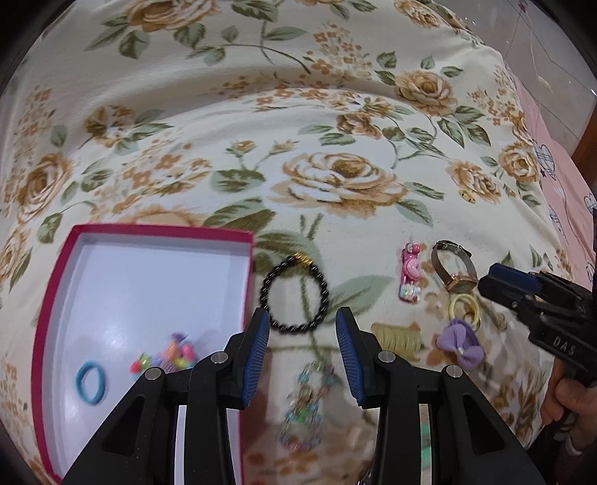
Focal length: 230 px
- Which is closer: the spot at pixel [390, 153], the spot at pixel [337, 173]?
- The spot at pixel [337, 173]
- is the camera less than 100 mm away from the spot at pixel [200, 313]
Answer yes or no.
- No
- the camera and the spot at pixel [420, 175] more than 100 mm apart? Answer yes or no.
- Yes
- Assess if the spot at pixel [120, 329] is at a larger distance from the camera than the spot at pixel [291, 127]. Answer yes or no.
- No
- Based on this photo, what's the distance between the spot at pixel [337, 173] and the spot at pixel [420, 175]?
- 134 mm
